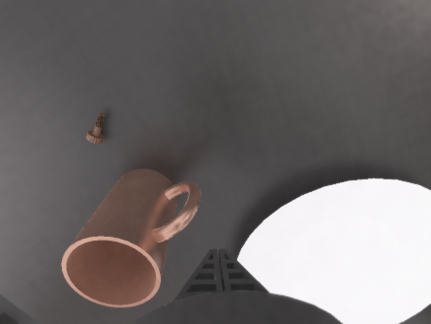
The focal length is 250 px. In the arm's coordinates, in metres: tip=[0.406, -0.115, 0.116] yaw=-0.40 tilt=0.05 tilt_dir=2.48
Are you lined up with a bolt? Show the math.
Bolt: pixel (97, 132)
Going straight down, the gripper lands at: (213, 160)
Error right in the picture ~ -0.105 m
Error up in the picture ~ 0.030 m
Picture right, in the arm's axes = (cos(yaw), sin(yaw)) = (cos(-0.40), sin(-0.40)) = (0.921, -0.389)
Picture up, in the arm's axes = (-sin(yaw), cos(yaw)) = (0.389, 0.921)
Move = error right * picture right + error up * picture up = -0.105 * (0.921, -0.389) + 0.030 * (0.389, 0.921) = (-0.085, 0.068) m
New position = tip + move = (0.406, -0.115) + (-0.085, 0.068) = (0.321, -0.047) m
Length of the move = sqrt((-0.085)**2 + 0.068**2) = 0.109 m
Lined up (within 0.02 m)? 0.109 >= 0.02, so no
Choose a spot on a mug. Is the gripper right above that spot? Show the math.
Mug: pixel (134, 227)
Going straight down, the gripper lands at: (213, 160)
Error right in the picture ~ -0.055 m
Error up in the picture ~ -0.013 m
Picture right, in the arm's axes = (cos(yaw), sin(yaw)) = (cos(-0.40), sin(-0.40)) = (0.921, -0.389)
Picture up, in the arm's axes = (-sin(yaw), cos(yaw)) = (0.389, 0.921)
Move = error right * picture right + error up * picture up = -0.055 * (0.921, -0.389) + (-0.013) * (0.389, 0.921) = (-0.056, 0.009) m
New position = tip + move = (0.406, -0.115) + (-0.056, 0.009) = (0.350, -0.106) m
Length of the move = sqrt((-0.056)**2 + 0.009**2) = 0.057 m
Lined up (within 0.02 m)? 0.057 >= 0.02, so no
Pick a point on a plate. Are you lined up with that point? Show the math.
Plate: pixel (357, 251)
Going straight down, the gripper lands at: (213, 160)
Error right in the picture ~ 0.167 m
Error up in the picture ~ -0.110 m
Picture right, in the arm's axes = (cos(yaw), sin(yaw)) = (cos(-0.40), sin(-0.40)) = (0.921, -0.389)
Picture up, in the arm's axes = (-sin(yaw), cos(yaw)) = (0.389, 0.921)
Move = error right * picture right + error up * picture up = 0.167 * (0.921, -0.389) + (-0.110) * (0.389, 0.921) = (0.111, -0.166) m
New position = tip + move = (0.406, -0.115) + (0.111, -0.166) = (0.517, -0.281) m
Length of the move = sqrt(0.111**2 + (-0.166)**2) = 0.200 m
Lined up (within 0.02 m)? 0.200 >= 0.02, so no
